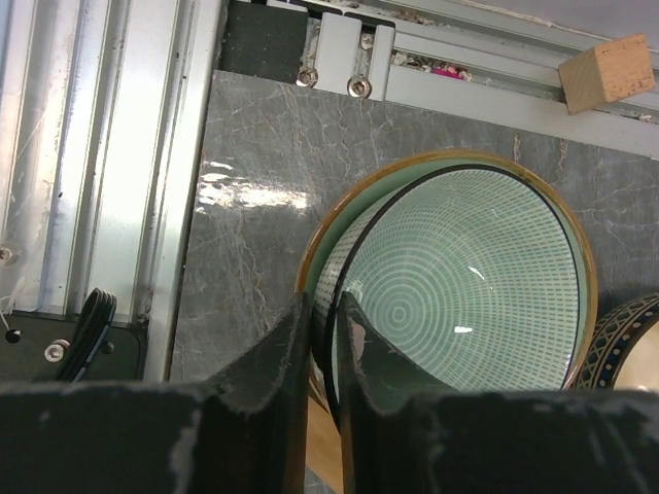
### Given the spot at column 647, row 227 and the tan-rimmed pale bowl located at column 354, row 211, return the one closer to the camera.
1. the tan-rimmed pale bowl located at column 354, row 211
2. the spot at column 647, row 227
1.

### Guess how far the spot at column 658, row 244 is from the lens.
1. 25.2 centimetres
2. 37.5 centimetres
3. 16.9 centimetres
1.

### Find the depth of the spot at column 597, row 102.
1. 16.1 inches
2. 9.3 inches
2.

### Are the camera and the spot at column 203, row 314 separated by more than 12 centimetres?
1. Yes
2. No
1.

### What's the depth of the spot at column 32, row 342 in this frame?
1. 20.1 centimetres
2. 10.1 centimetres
1.

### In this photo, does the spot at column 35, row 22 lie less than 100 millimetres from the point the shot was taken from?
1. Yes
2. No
2.

